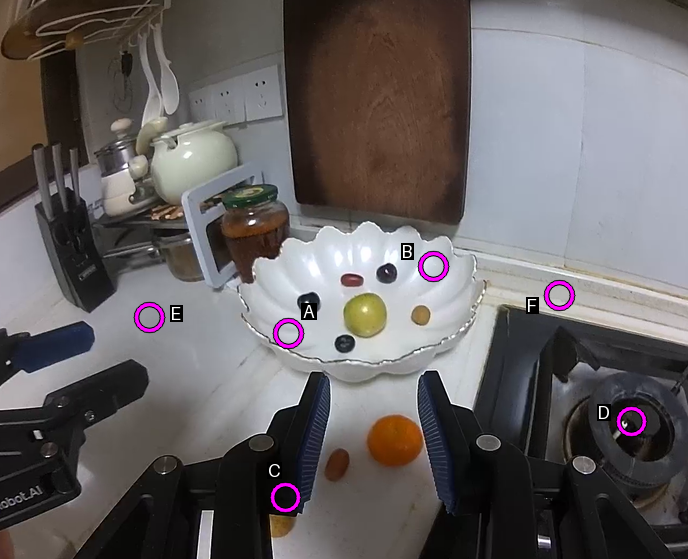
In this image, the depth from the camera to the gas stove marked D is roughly 0.174 metres.
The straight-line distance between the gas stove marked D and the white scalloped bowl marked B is 0.321 metres.
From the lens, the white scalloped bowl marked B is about 0.444 metres away.
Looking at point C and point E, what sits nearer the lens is point C.
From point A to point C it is 0.326 metres.
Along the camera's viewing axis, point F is 0.397 metres out.
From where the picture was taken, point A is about 0.386 metres away.
